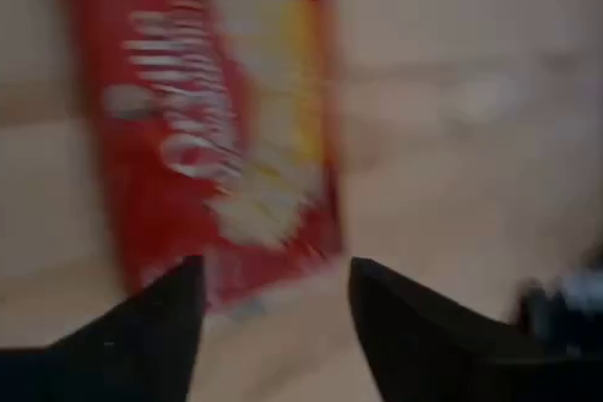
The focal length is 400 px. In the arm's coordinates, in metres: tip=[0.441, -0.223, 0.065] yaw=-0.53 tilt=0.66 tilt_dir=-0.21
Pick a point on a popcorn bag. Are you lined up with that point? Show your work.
Popcorn bag: pixel (205, 53)
Where the gripper would land, going straight down: (163, 227)
Offset right in the image ≈ 0.020 m
Offset up in the image ≈ 0.074 m
Image right, in the arm's axes = (cos(yaw), sin(yaw)) = (cos(-0.53), sin(-0.53)) = (0.863, -0.506)
Image up, in the arm's axes = (-sin(yaw), cos(yaw)) = (0.506, 0.863)
Move = offset right * image right + offset up * image up = 0.020 * (0.863, -0.506) + 0.074 * (0.506, 0.863) = (0.055, 0.054) m
Target = tip + move = (0.441, -0.223) + (0.055, 0.054) = (0.496, -0.169) m
Distance to move = sqrt(0.055^2 + 0.054^2) = 0.077 m
Lined up (within 0.02 m)? 0.077 >= 0.02, so no
